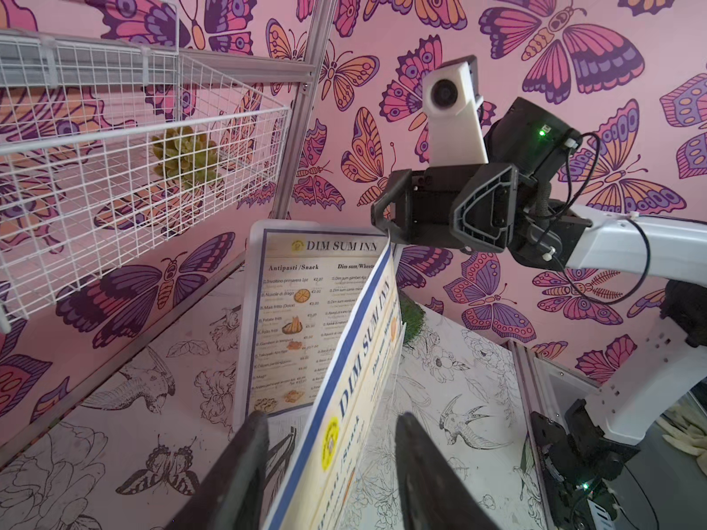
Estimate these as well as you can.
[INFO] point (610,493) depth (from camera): 58.4 centimetres
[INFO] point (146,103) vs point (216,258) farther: Point (216,258)
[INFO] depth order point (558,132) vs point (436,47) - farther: Point (436,47)
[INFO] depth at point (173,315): 55.3 centimetres
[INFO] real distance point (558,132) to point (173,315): 63.4 centimetres
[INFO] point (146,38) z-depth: 31.7 centimetres
